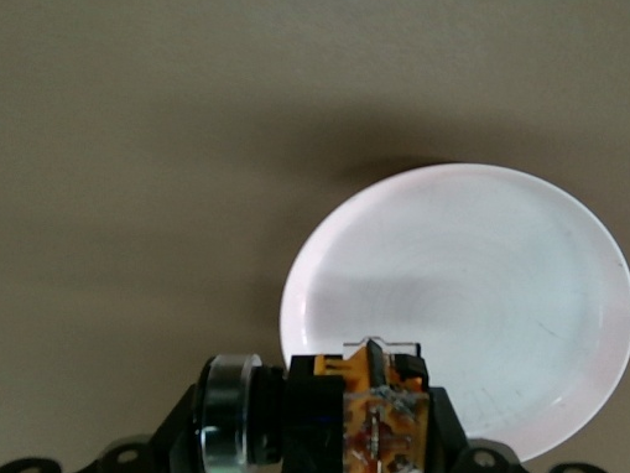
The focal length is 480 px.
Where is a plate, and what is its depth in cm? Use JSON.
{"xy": [475, 261], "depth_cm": 25.8}
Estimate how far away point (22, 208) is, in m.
0.267
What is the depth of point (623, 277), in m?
0.238
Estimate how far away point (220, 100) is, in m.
0.242
